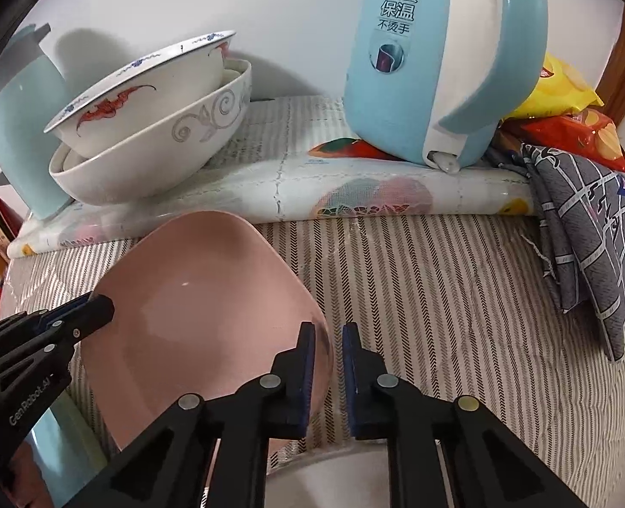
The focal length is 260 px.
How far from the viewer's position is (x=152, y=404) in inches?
4.78

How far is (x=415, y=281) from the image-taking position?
6.21 inches

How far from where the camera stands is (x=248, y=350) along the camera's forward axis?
139 millimetres

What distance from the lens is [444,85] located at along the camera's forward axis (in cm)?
12.8

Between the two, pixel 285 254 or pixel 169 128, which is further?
pixel 285 254

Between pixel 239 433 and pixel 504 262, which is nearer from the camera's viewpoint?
pixel 239 433

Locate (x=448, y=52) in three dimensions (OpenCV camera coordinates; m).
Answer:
(0.081, -0.127, 0.110)

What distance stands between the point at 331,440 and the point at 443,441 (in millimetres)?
79

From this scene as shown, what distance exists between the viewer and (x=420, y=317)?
14.7cm

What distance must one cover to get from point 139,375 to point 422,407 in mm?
162

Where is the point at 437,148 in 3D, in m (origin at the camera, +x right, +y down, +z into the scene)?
(0.090, -0.078, 0.165)

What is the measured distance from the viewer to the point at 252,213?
164 mm

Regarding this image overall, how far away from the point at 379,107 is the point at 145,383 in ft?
0.83

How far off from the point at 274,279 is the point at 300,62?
0.823 ft

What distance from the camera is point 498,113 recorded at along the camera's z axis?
104 millimetres

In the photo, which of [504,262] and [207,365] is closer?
[207,365]

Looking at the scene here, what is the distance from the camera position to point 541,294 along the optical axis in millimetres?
148

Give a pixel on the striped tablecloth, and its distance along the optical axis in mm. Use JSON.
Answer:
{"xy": [430, 292], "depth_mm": 154}

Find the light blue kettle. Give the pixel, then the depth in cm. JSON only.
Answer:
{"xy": [430, 79], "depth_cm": 13.1}
